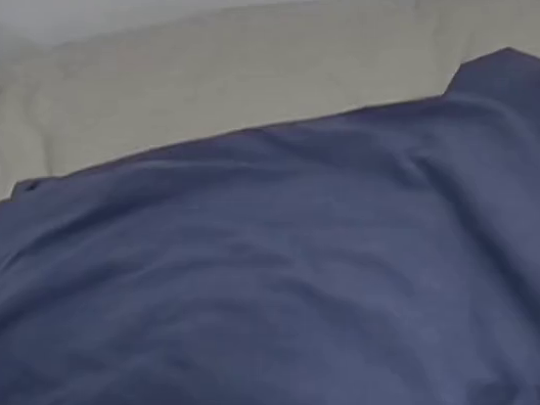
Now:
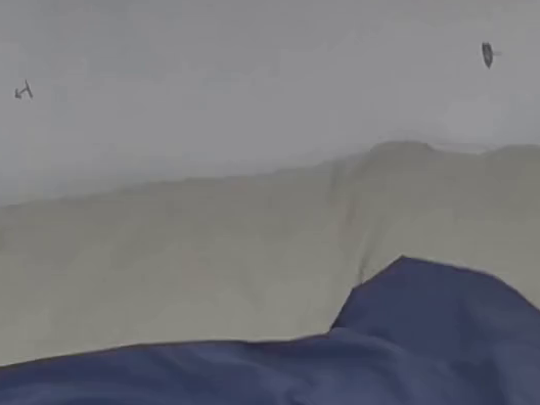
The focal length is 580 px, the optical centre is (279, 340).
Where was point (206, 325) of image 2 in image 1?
[304, 119]
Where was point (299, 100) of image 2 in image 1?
out of view
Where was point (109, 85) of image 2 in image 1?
out of view
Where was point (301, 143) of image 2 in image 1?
out of view
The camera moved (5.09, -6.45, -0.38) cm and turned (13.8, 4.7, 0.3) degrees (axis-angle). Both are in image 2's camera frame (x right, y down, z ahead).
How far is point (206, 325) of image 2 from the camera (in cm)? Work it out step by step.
Same point in image 1: (304, 119)
Lens distortion: too large to triangulate
Depth by eye ≈ 57.1 cm
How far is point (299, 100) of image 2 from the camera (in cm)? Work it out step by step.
Same point in image 1: out of view, so can't triangulate
Depth by eye ≈ 105.5 cm
